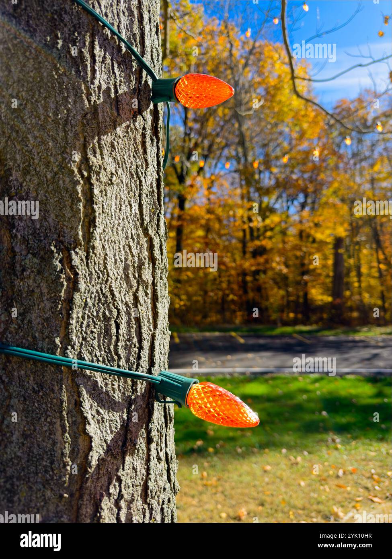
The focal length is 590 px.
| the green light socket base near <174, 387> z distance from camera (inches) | 17.3 |
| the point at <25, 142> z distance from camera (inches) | 16.2 |
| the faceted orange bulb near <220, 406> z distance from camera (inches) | 16.8 |
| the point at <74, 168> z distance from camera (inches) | 16.3 |
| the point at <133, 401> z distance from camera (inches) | 17.4 |
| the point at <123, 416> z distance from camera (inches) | 17.2 |
